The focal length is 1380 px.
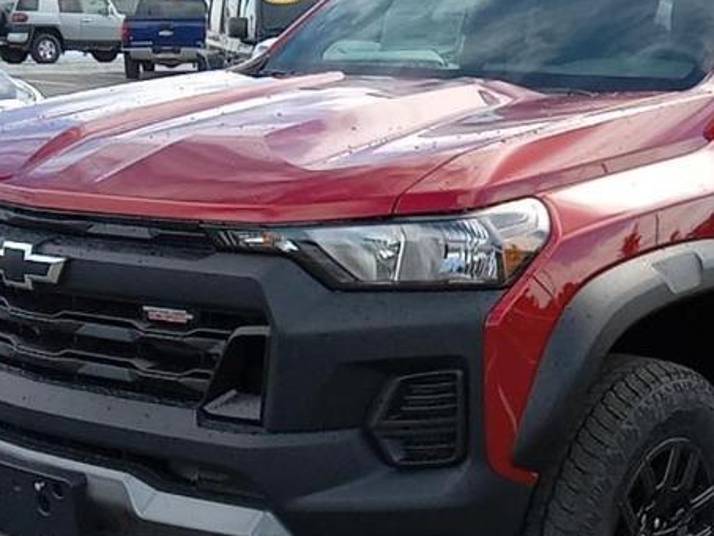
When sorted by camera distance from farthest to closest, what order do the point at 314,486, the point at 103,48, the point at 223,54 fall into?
the point at 103,48, the point at 223,54, the point at 314,486

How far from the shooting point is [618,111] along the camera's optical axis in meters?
3.10

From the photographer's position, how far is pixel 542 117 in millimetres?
3079

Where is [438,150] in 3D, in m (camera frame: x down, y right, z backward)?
(-0.23, 0.16, -2.79)

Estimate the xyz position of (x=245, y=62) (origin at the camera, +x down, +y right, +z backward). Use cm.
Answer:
(-67, -36, -463)

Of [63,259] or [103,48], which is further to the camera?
[103,48]

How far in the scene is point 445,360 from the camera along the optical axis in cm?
254

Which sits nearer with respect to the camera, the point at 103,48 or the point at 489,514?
the point at 489,514

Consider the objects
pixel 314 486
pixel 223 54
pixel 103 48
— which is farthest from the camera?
pixel 103 48

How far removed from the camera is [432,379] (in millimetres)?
2562

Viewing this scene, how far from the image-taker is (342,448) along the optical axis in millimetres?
2551

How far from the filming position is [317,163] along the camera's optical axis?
277cm

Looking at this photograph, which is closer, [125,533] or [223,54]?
[125,533]

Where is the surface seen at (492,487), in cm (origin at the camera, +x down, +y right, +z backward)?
(41, 25, -257)

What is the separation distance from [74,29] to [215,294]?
34.5 m

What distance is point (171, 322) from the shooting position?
2732mm

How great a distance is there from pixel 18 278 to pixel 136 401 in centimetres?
39

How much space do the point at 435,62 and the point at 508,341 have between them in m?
1.52

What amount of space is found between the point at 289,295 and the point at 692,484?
3.64 ft

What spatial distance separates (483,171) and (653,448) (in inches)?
28.0

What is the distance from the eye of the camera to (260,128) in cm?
308

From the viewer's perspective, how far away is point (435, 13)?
13.6 ft

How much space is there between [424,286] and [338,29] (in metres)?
2.03
